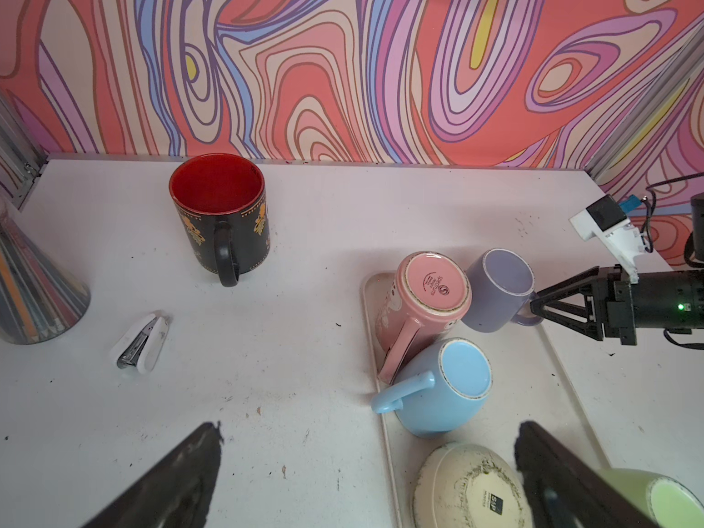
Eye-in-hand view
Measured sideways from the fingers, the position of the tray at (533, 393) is 22.4 cm to the right.
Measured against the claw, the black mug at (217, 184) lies left.
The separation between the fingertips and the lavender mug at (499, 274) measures 36.9 cm.
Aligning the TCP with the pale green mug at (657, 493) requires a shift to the right.
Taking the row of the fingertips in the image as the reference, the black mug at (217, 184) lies above it.
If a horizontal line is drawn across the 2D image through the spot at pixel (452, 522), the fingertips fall above it.
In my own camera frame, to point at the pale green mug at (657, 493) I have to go down.
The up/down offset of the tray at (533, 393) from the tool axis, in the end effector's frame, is 23.3 cm down.
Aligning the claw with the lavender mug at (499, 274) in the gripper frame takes 18.3 cm to the right and 10.4 cm down.
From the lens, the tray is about 40.7 cm away.
